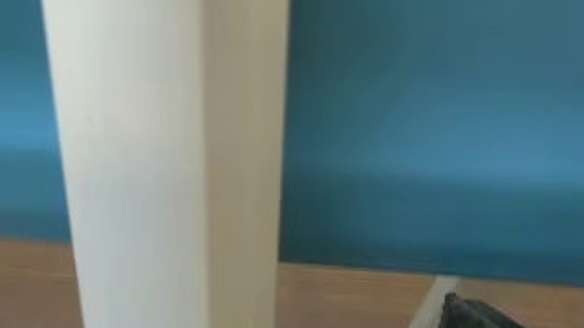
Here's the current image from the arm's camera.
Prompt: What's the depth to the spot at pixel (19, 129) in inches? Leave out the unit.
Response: 4

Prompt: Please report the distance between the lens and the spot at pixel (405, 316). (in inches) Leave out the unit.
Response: 14

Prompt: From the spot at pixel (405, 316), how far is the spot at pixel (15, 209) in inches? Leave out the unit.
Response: 11

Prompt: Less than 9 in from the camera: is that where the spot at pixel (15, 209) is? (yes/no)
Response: yes

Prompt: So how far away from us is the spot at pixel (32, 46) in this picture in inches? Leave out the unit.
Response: 4

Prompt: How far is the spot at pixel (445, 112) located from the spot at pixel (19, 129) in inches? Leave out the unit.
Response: 3

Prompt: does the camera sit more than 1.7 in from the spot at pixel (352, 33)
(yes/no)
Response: yes

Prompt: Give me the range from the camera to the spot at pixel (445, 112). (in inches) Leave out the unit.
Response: 4

